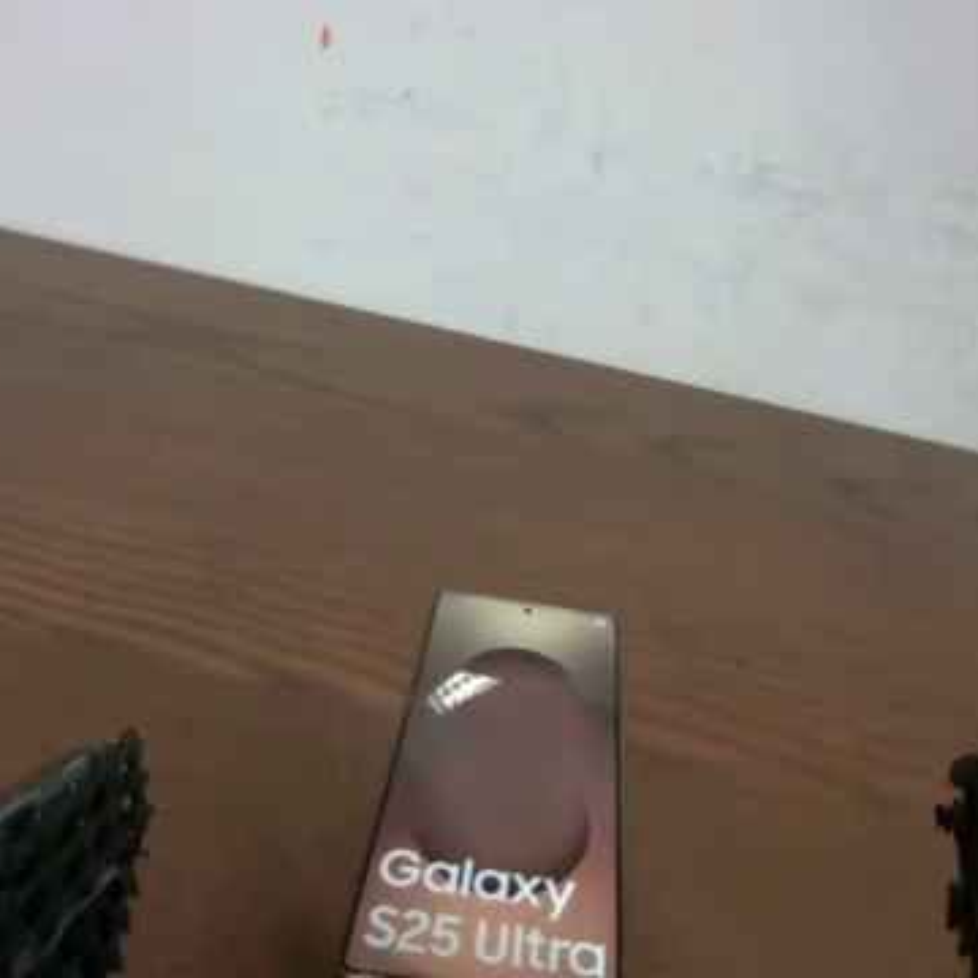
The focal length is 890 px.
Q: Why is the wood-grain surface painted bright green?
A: It isn't green; it's brown.
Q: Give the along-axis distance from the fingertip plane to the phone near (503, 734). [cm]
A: 16.8 cm
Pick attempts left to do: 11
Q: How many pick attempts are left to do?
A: 11 pick attempts
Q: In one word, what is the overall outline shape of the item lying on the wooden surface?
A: Rectangular
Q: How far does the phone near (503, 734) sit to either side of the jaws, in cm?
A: left: 2.2 cm
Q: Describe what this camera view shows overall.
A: A smartphone lies face up on a brown wood-grain surface, with a scuffed whitish surface beyond it. Dark, textured gripper fingers show at the left and right edges of the view.
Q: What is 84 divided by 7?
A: 84 divided by 7 is 12.
